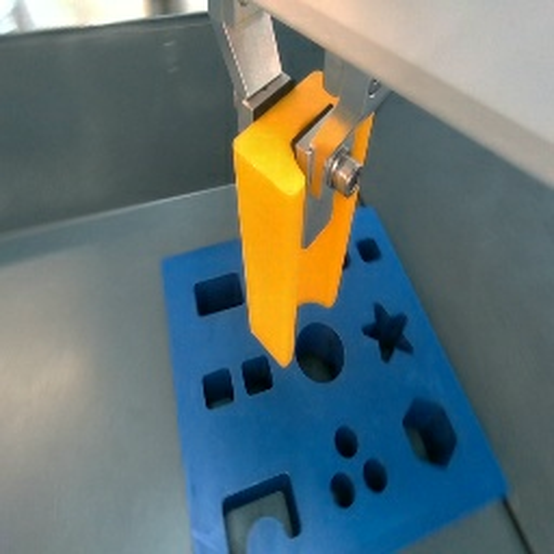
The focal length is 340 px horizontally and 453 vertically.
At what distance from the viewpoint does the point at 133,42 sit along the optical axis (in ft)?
1.112

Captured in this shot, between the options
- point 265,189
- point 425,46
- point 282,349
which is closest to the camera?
point 425,46

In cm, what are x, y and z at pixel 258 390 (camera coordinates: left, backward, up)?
(1.1, -31.5, -8.0)

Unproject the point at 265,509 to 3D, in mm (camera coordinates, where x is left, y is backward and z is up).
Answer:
(5, -273, -142)

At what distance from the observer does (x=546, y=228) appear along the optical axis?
29.5 cm

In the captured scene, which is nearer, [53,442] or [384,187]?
[53,442]

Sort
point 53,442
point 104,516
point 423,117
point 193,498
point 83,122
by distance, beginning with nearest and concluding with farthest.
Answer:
1. point 193,498
2. point 104,516
3. point 53,442
4. point 83,122
5. point 423,117

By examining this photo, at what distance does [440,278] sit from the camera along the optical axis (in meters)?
0.356

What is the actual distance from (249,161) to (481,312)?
0.299 metres

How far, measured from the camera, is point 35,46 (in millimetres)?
315

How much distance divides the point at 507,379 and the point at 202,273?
28.6 centimetres

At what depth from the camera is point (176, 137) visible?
1.298 ft

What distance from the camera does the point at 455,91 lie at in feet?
0.212

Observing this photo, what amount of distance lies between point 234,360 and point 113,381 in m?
0.126

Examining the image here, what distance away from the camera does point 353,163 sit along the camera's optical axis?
0.364ft

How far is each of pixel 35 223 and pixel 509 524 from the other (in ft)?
1.735

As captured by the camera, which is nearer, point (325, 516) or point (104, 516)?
point (325, 516)

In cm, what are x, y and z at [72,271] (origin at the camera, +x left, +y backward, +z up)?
(21.9, -37.0, 0.4)

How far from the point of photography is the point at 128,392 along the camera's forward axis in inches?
12.34

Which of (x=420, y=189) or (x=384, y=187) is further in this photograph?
(x=384, y=187)

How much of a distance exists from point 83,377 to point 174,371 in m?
0.109

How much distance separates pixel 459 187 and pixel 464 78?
334 millimetres

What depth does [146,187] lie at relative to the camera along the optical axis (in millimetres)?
413
